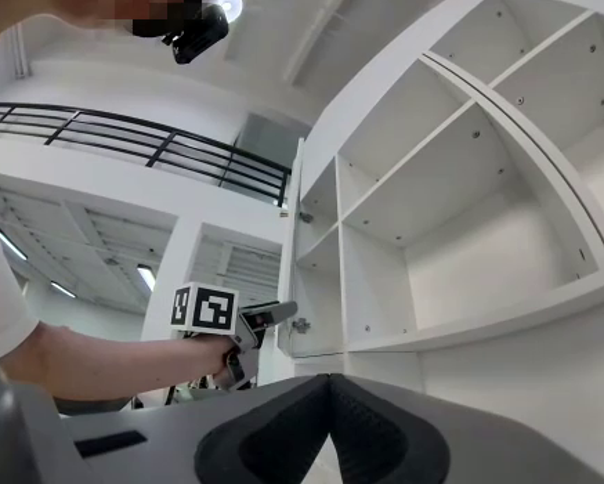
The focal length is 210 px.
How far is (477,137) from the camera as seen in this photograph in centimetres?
28.9

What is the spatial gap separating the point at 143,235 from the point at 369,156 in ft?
9.347

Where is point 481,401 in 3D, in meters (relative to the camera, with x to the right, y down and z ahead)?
(0.368, 0.325, 0.259)

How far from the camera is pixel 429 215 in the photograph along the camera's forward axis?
476mm

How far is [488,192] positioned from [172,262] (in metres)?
1.877

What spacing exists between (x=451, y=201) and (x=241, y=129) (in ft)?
11.934

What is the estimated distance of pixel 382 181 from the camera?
1.372 feet

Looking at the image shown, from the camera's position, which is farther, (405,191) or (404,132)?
(404,132)

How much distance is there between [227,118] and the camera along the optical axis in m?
3.242

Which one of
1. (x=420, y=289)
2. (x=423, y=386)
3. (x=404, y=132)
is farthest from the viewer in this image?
(x=404, y=132)

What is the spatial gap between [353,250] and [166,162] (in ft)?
8.261

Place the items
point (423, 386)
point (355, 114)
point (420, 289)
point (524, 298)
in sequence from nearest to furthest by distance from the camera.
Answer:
1. point (524, 298)
2. point (423, 386)
3. point (420, 289)
4. point (355, 114)

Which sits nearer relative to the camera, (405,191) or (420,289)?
(405,191)

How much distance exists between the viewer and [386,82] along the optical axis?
3.465 ft

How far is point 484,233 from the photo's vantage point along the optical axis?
0.379m

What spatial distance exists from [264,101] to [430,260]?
3971 millimetres

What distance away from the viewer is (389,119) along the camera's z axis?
0.581m

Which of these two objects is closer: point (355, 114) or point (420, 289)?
point (420, 289)

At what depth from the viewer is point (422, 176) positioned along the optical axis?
0.385 meters

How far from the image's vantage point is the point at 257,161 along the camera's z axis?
272.8 centimetres

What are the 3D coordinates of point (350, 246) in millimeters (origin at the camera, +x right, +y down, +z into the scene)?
(117, 11, 499)

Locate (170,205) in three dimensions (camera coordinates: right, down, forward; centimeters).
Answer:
(-116.5, -34.4, 174.6)

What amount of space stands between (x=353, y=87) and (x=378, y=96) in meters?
0.642
